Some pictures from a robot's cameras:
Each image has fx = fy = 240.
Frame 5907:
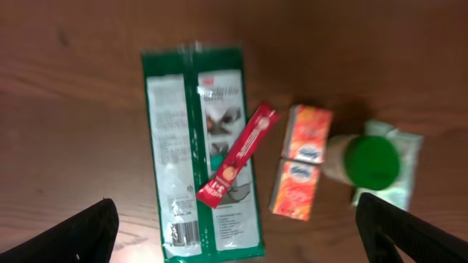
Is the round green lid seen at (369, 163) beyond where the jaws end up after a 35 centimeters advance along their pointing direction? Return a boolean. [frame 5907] false
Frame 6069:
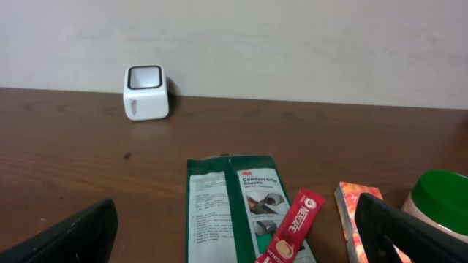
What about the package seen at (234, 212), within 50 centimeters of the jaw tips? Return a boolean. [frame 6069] true
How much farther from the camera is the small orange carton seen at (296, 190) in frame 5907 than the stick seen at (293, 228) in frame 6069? 5.6 centimeters
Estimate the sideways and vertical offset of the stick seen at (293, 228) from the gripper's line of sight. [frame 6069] right by 6.8 centimeters / down by 13.7 centimeters
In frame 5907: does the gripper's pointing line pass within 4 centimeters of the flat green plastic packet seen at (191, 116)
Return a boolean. false
